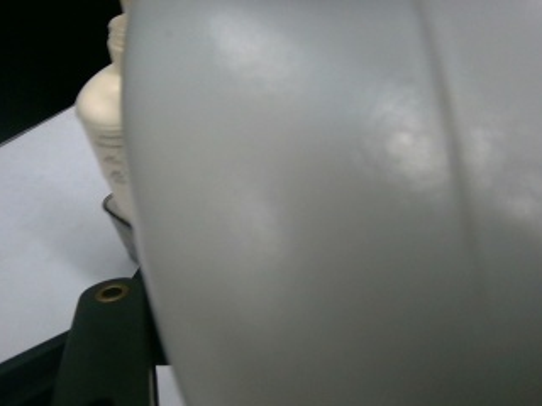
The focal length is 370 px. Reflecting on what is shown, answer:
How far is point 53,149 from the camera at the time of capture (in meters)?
0.461

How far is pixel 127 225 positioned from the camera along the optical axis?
296 mm

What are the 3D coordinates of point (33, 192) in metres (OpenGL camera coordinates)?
(-0.267, 0.012, -0.414)

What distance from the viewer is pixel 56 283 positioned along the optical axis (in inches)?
13.33

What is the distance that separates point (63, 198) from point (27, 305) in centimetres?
12.7

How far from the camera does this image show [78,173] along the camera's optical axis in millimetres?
434

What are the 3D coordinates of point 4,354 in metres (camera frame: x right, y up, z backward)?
(-0.215, -0.122, -0.296)

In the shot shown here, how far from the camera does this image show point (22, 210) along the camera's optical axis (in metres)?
0.395

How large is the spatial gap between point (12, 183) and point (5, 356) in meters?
0.209

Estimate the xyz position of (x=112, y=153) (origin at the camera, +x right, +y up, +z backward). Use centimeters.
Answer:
(-10.1, 3.2, -23.5)

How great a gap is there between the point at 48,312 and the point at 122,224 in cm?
11.0

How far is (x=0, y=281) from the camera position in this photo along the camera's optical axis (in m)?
0.339

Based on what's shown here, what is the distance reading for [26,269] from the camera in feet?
1.141

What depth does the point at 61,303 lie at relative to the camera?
326mm

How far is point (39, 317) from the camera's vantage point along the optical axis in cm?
31.7
